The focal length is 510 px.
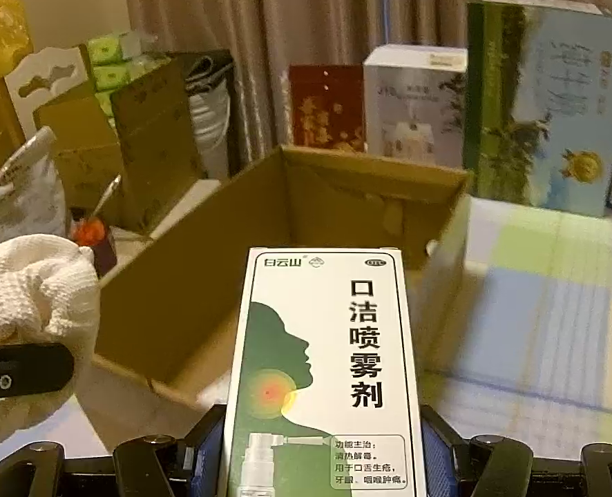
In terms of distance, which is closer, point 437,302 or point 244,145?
point 437,302

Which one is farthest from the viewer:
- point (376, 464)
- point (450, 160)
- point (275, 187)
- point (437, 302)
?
point (450, 160)

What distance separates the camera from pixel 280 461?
113mm

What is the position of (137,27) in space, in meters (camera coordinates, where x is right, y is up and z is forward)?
(-0.670, 0.889, 1.851)

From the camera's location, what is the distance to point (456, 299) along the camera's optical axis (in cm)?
52.2

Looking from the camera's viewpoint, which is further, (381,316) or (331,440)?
(381,316)

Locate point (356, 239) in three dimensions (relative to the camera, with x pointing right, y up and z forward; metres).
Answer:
(0.057, 0.010, 0.579)

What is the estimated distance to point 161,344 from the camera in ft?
1.446

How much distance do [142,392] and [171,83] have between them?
50.87 inches

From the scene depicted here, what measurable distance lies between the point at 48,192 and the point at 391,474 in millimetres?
1231

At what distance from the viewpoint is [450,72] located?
0.609 m

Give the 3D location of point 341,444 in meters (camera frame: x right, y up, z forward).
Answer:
(0.008, -0.046, 0.116)

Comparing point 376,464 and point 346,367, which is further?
point 346,367

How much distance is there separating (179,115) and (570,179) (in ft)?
3.792

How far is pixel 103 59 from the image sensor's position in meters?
1.410

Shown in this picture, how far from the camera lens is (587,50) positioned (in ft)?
1.702

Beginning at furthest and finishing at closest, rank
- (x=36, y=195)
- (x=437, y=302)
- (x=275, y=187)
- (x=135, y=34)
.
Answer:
(x=135, y=34)
(x=36, y=195)
(x=275, y=187)
(x=437, y=302)

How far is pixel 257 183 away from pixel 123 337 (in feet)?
0.729

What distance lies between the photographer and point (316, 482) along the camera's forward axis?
0.109 m

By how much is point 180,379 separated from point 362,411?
0.372 meters

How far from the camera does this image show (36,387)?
0.167 metres

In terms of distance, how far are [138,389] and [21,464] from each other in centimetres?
22.1

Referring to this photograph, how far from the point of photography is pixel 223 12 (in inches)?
65.87
